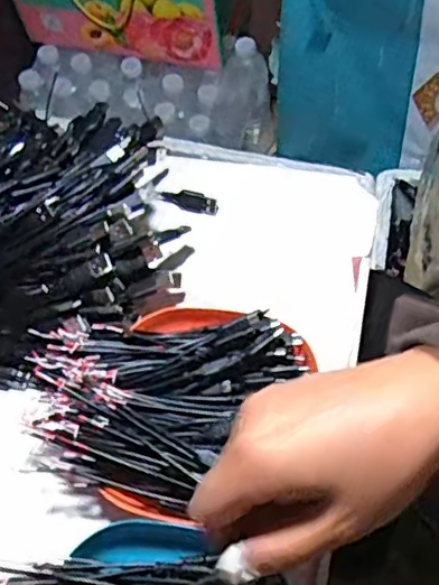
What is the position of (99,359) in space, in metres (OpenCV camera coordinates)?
(-0.076, 0.042, 0.434)

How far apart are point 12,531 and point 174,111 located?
27.03 inches

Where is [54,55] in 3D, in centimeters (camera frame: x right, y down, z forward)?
(-25.7, -37.0, 106.4)

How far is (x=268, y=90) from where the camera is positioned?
1.08 meters

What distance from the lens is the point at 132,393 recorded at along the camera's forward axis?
41.8 centimetres

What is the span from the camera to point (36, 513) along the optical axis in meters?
0.44

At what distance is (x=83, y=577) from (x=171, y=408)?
104 millimetres

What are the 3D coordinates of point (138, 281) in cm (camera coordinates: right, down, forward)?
(-5.6, -0.7, 47.1)

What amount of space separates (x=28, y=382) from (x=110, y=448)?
10.4 cm

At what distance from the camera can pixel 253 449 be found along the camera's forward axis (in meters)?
0.28

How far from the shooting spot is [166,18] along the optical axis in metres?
0.94

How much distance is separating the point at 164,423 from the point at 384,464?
0.559ft

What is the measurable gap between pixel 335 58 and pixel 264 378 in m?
0.53

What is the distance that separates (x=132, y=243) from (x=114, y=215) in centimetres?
2.3

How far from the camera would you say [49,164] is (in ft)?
1.74

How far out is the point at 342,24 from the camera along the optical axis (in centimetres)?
75.8

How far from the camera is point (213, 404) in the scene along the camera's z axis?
16.19 inches

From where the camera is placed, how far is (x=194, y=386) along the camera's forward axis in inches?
16.54
